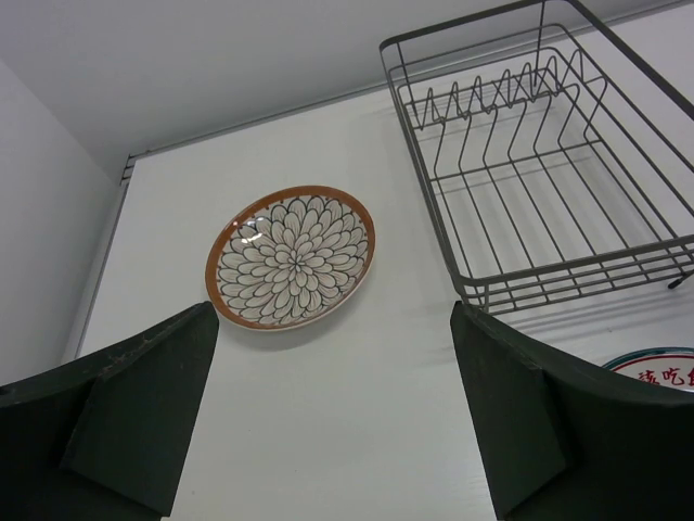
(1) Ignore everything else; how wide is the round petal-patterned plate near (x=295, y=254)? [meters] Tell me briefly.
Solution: Around 0.203 m across.
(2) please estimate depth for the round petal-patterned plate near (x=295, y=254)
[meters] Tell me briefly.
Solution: Around 0.522 m.
